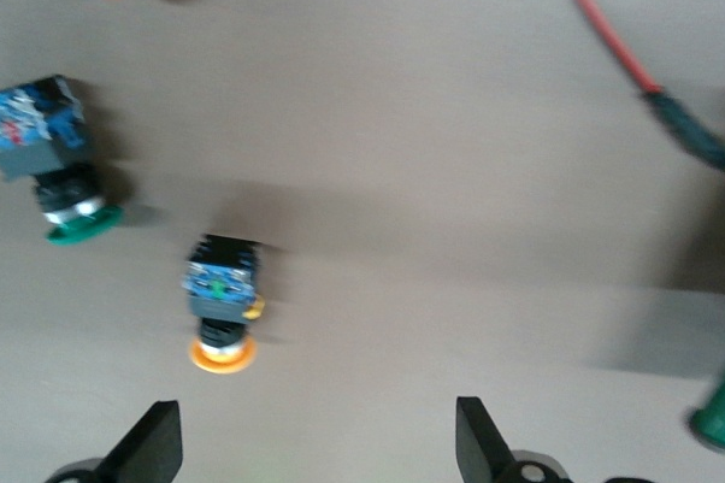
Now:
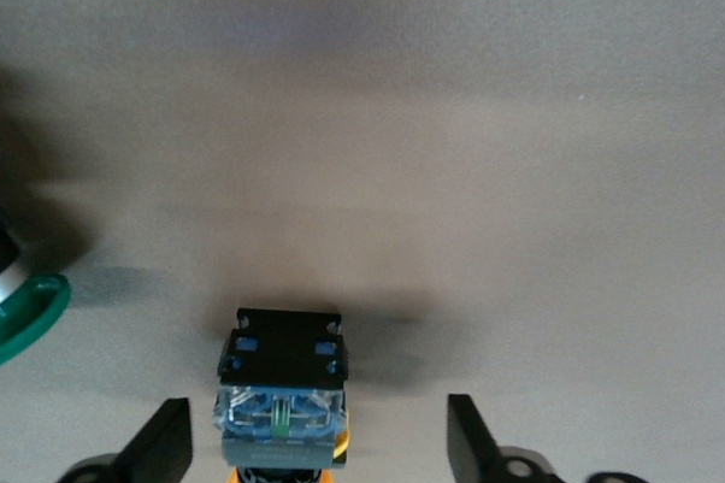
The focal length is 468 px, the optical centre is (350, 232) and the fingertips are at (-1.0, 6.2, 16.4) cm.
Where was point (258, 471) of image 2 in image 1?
[206, 321]
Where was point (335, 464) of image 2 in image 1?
[249, 322]
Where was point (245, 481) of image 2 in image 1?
[200, 330]
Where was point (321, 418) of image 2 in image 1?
[238, 287]
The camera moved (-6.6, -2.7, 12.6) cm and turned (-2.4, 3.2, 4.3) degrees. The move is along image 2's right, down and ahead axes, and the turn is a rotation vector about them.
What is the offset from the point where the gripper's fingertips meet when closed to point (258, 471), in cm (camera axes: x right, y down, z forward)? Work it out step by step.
Same point in image 1: (206, 321)
Lens distortion: small
With the camera's turn undone = (206, 321) rotated by (2.4, -3.2, -4.3) degrees = (185, 314)
Shift in y = 314 − 471 = -157 px
Pixels from centre = 314 − 232 = 82 px
Depth = (focal length × move down − pixels from centre × move ahead) ÷ shift = (468 × (-2.7) − 82 × 12.6) ÷ (-157) = (-1263.6 − 1033.2) ÷ (-157) = -2296.8 ÷ (-157) = 14.6 cm
Right of the camera = (x − centre x) × depth ÷ focal length = (258 − 350) × 14.6 ÷ 468 = -2.9 cm
Down from the camera = (y − centre y) × depth ÷ focal length = (471 − 232) × 14.6 ÷ 468 = 7.5 cm
From the fingertips = (right, down, depth) − fingertips = (-2.9, 7.5, 14.6) − (-1.0, 6.2, 16.4) = (-1.9, 1.3, -1.8) cm
Between the fingers? maybe
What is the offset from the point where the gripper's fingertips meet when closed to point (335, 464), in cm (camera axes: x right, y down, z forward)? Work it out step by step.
Same point in image 1: (249, 322)
Lens distortion: small
With the camera's turn undone = (249, 322) rotated by (2.4, -3.2, -4.3) degrees = (229, 311)
Shift in y = 311 − 464 = -153 px
Pixels from centre = 311 − 232 = 79 px
Depth = (focal length × move down − pixels from centre × move ahead) ÷ shift = (468 × (-2.7) − 79 × 12.6) ÷ (-153) = (-1263.6 − 995.4) ÷ (-153) = -2259 ÷ (-153) = 14.8 cm
Right of the camera = (x − centre x) × depth ÷ focal length = (335 − 350) × 14.8 ÷ 468 = -0.5 cm
Down from the camera = (y − centre y) × depth ÷ focal length = (464 − 232) × 14.8 ÷ 468 = 7.3 cm
From the fingertips = (right, down, depth) − fingertips = (-0.5, 7.3, 14.8) − (-1.0, 6.2, 16.4) = (0.5, 1.1, -1.6) cm
Between the fingers? maybe
